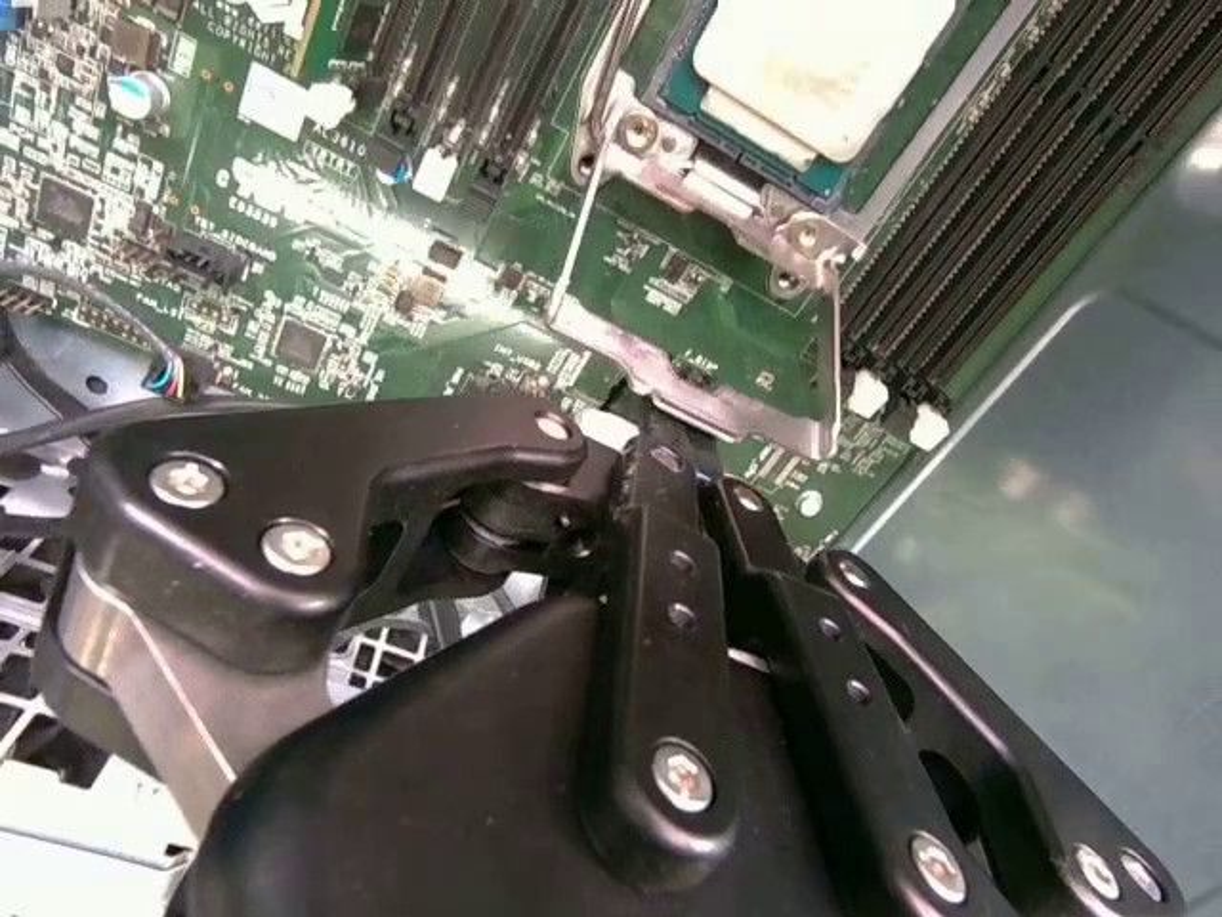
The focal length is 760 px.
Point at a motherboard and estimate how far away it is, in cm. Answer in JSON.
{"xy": [333, 191], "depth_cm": 17.3}
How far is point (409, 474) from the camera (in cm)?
8.9
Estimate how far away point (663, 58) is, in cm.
15.9
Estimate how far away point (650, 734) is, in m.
0.065
